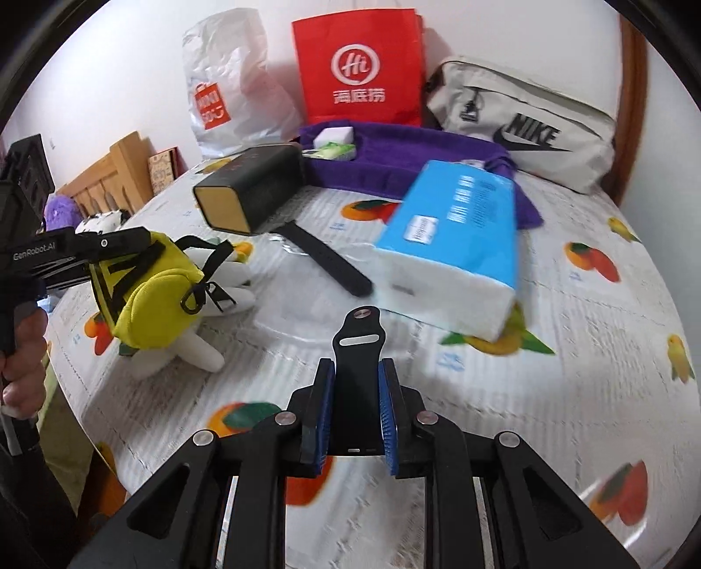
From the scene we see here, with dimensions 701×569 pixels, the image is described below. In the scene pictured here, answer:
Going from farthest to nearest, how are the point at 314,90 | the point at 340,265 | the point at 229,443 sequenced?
1. the point at 314,90
2. the point at 340,265
3. the point at 229,443

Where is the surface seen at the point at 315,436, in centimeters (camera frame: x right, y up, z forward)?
(-1.2, -4.1, 7.2)

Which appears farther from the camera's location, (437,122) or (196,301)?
(437,122)

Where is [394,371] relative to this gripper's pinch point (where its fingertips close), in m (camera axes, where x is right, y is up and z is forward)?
(0.015, 0.006, -0.020)

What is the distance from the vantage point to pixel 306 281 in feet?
0.71

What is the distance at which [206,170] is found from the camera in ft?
1.46

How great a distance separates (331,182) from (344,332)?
23.9 centimetres

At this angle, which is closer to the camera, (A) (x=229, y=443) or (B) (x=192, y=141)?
(A) (x=229, y=443)

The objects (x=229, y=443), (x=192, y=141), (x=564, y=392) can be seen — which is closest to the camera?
(x=229, y=443)

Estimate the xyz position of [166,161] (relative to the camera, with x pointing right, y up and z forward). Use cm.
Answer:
(-64.8, 46.5, 66.4)

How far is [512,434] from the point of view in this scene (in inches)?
2.57

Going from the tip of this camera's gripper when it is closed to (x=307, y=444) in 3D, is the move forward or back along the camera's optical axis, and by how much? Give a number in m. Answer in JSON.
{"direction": "back", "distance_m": 0.060}

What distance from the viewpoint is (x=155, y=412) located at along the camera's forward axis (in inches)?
5.63

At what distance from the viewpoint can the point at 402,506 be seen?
107 mm

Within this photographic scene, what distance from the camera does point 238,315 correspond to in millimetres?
197

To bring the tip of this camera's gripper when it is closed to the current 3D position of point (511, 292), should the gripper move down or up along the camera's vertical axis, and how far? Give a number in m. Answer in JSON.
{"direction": "up", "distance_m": 0.040}

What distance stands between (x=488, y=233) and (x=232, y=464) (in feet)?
0.57

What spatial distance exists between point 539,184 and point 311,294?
39.1 centimetres

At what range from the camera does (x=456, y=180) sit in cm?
19.8

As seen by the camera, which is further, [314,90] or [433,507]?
[314,90]

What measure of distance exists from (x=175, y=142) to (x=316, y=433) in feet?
3.30

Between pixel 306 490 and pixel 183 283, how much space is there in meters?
0.13

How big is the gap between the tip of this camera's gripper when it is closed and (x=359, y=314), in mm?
36

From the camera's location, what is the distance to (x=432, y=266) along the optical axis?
0.14 m

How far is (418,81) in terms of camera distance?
1.145ft

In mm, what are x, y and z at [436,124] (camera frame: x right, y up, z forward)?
(158, 343, 435)
